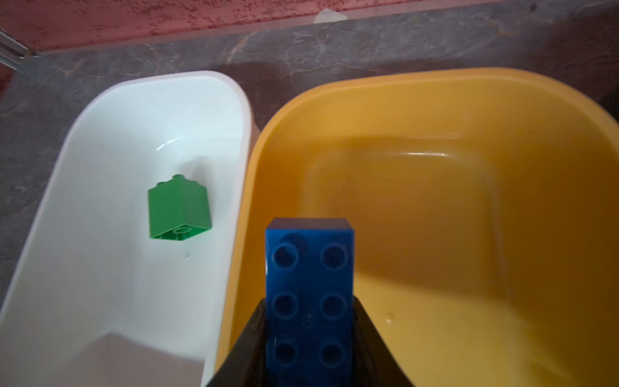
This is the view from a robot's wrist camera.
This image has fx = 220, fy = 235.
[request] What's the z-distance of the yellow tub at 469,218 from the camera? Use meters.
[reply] 0.143
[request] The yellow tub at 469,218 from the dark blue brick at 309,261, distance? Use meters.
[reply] 0.128
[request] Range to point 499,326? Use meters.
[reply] 0.126
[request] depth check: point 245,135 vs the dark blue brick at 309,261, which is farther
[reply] point 245,135
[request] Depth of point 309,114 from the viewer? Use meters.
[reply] 0.134
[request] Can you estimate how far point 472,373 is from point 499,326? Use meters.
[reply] 0.030
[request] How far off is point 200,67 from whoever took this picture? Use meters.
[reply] 0.252
